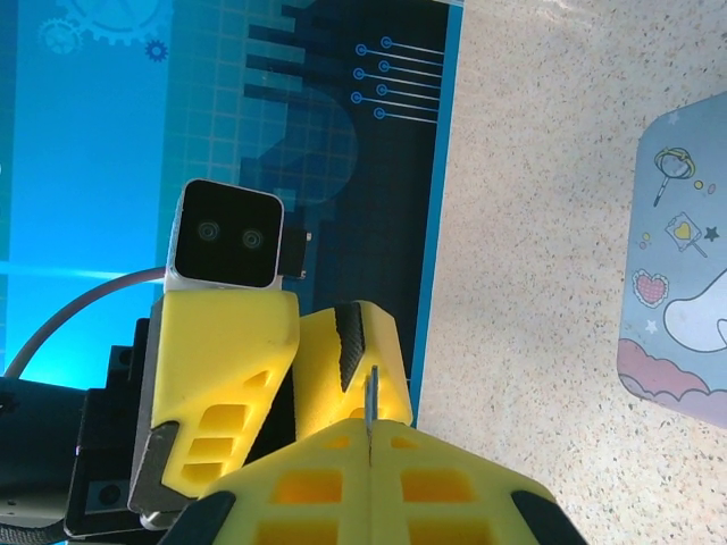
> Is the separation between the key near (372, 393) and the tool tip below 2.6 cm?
Yes.
